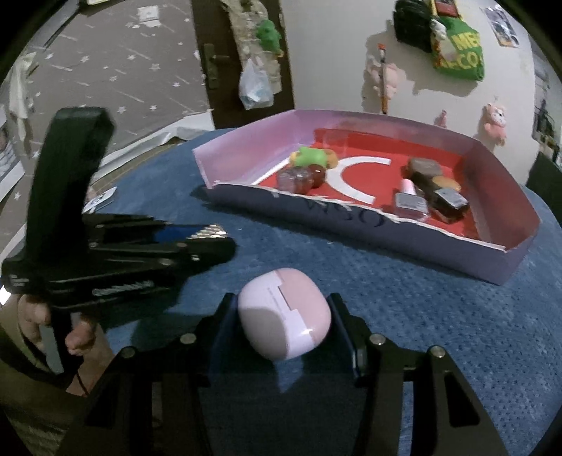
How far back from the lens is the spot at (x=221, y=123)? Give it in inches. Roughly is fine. Approximately 36 inches.
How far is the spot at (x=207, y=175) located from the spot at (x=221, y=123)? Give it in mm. Looks like 897 millimetres.
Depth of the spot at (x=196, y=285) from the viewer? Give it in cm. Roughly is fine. About 16 centimetres.
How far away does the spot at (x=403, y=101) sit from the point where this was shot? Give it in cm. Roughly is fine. The camera is 96 centimetres from the spot at (x=403, y=101).
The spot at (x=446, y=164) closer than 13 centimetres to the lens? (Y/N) N
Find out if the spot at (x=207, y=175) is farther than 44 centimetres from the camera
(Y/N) N
